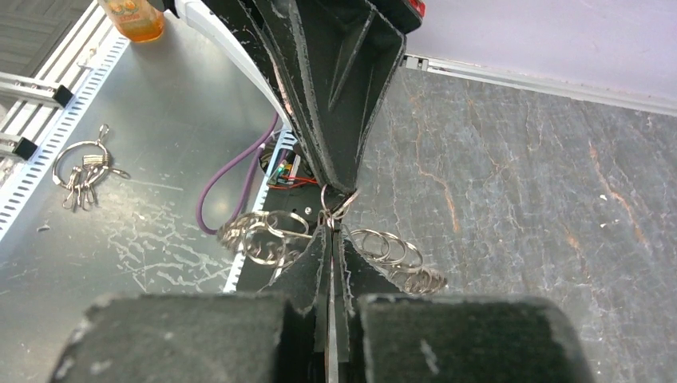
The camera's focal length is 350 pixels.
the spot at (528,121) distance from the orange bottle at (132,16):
70 centimeters
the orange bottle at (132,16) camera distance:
59 centimeters
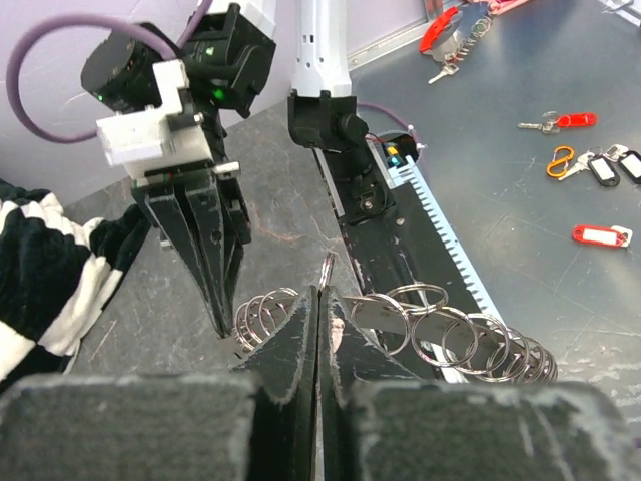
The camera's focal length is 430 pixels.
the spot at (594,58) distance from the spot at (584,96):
8 centimeters
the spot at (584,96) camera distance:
58 centimeters
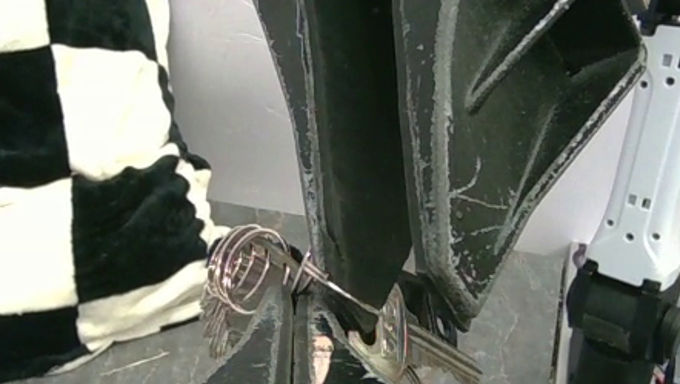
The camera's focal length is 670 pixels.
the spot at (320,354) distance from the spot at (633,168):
47 centimeters
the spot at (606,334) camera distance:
55 centimeters
